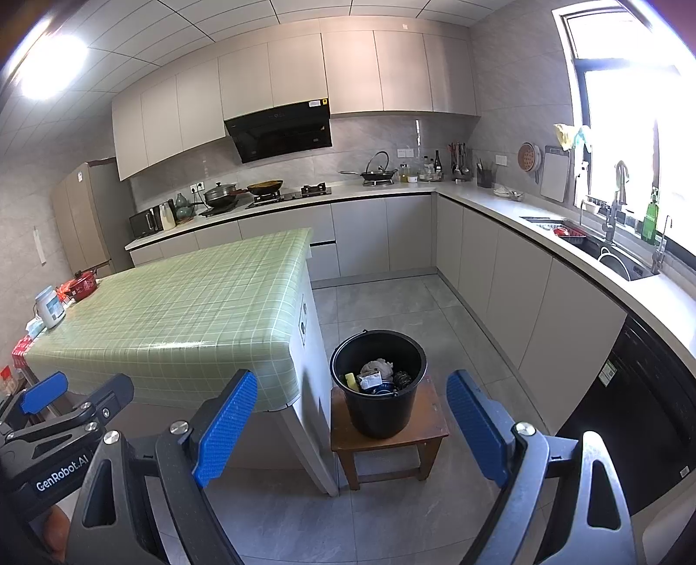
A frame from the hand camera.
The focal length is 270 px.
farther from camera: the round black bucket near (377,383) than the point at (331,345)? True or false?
False.
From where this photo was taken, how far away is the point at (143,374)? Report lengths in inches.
Roughly 16.9 in.
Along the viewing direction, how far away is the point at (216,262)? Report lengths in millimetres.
Roughly 801 mm.
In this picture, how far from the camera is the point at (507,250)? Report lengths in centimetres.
Roughly 116.6 cm.
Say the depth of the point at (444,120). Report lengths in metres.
Roughly 2.022 m.
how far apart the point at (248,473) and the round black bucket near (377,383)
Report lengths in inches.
Roughly 32.6 in.
